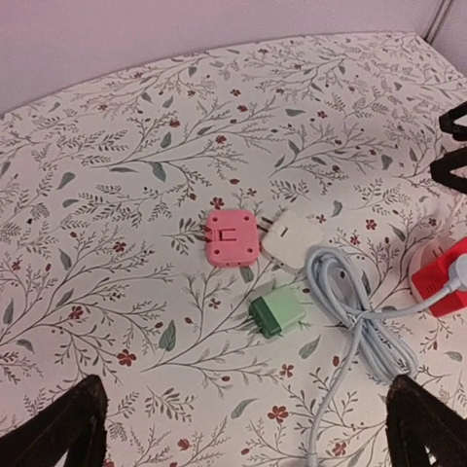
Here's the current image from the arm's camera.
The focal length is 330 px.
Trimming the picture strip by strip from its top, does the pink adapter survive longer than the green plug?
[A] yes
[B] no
B
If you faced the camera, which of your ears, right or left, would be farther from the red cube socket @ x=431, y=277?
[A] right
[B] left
A
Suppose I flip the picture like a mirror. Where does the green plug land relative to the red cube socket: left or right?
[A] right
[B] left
A
